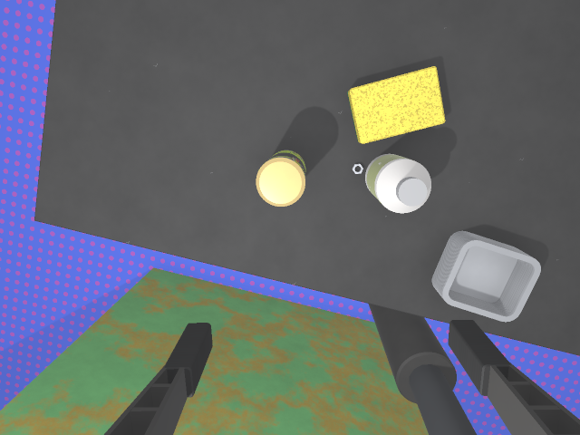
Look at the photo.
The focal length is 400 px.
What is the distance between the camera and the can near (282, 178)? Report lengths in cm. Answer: It's about 41.8 centimeters away.
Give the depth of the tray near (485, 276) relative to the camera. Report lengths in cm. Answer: Looks like 57.0 centimeters.
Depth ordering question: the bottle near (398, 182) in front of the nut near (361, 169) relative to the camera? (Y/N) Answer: Y
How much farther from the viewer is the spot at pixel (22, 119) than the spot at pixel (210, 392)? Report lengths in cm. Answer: About 39.0 centimeters.
